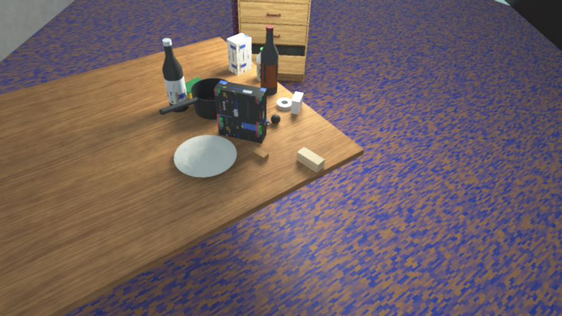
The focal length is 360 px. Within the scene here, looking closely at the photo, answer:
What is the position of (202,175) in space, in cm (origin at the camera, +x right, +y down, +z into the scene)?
(-26.6, 5.9, 122.9)

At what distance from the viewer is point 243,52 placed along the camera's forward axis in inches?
66.17

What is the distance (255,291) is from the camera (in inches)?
68.41

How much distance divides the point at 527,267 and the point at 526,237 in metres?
0.202

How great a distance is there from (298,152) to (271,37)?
50.3cm

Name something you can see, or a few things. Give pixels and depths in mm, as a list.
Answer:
- block (310, 159): 1269 mm
- box (239, 53): 1670 mm

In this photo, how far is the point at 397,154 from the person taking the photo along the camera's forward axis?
248.7 centimetres

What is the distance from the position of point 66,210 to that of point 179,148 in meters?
0.405

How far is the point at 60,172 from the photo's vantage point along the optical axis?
1238mm

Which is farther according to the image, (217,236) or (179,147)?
(217,236)

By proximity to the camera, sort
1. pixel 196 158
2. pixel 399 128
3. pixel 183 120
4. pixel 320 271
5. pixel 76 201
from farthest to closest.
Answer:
pixel 399 128 > pixel 320 271 > pixel 183 120 > pixel 196 158 > pixel 76 201

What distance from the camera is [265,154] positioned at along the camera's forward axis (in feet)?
4.289

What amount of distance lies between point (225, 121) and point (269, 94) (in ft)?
1.107

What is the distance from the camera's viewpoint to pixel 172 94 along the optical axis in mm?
1445

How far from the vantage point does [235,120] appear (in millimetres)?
1338

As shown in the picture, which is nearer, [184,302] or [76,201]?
[76,201]

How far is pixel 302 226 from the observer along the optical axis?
2023mm

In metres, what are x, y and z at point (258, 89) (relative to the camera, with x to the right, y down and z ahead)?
(-0.079, -0.242, 1.271)
